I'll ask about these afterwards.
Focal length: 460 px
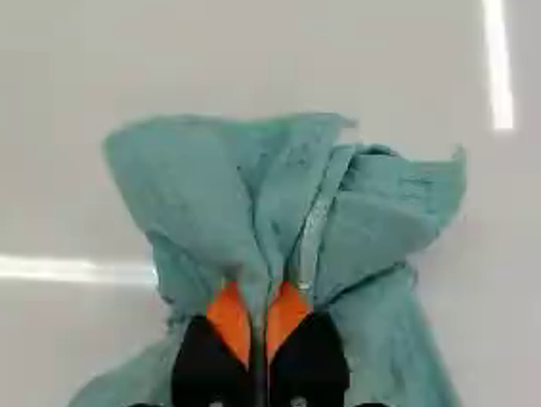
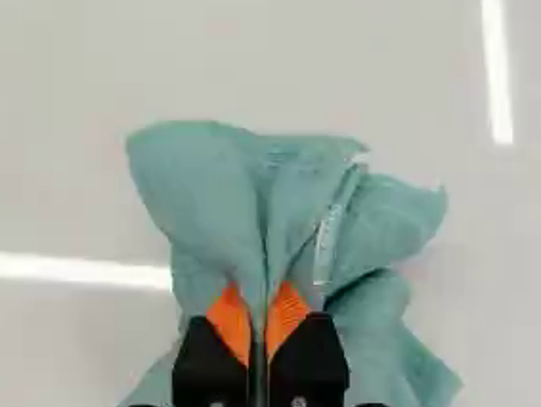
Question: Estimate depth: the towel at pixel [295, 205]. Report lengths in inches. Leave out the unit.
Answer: 7.8

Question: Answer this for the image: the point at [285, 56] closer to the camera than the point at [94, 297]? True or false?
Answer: False

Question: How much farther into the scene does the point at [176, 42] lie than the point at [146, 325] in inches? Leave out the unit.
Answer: 2.7

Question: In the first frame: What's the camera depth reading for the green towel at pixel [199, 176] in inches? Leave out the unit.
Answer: 7.5

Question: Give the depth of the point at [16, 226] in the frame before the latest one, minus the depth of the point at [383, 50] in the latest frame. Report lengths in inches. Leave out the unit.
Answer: -4.2

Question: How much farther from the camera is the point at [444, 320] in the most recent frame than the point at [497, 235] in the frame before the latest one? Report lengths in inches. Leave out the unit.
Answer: 1.5

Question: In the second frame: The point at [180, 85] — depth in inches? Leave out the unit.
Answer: 12.3

